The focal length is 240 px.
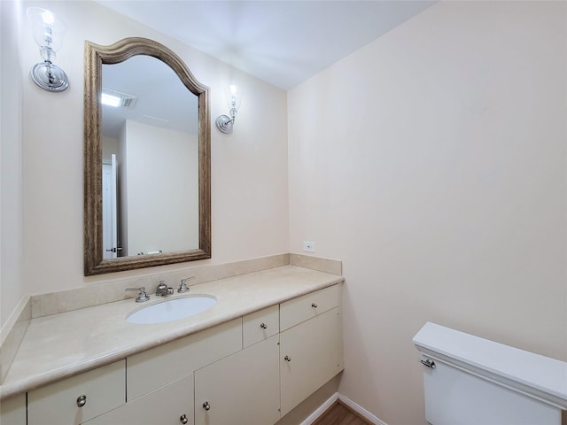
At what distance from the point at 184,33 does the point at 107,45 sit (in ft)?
1.47

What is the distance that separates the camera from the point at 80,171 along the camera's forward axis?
1.20 metres

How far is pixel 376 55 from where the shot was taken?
1569 mm

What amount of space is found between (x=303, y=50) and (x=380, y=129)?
0.79 m

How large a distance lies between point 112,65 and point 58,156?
1.90 feet

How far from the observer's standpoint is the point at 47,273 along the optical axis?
111 cm

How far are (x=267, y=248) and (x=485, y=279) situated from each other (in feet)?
4.68

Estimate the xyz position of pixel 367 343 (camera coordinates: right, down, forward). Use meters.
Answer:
(0.57, 0.90, 1.62)

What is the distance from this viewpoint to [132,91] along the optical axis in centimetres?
139

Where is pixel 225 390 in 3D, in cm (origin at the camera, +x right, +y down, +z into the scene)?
(-27, 82, 109)

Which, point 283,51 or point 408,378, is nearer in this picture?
point 408,378

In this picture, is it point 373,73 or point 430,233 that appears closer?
point 430,233

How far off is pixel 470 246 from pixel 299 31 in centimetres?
160

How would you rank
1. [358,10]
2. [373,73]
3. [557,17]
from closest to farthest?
1. [557,17]
2. [358,10]
3. [373,73]

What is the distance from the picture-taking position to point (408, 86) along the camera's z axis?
1.42 metres

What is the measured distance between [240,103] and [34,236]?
4.88ft

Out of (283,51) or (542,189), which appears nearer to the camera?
(542,189)

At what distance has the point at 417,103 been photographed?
1390mm

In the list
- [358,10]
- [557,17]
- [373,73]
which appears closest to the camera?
[557,17]

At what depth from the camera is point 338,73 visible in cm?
178

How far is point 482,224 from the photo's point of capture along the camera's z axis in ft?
3.82

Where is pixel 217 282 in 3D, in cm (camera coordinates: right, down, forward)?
(-46, 49, 165)

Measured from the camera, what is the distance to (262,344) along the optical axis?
4.05 feet
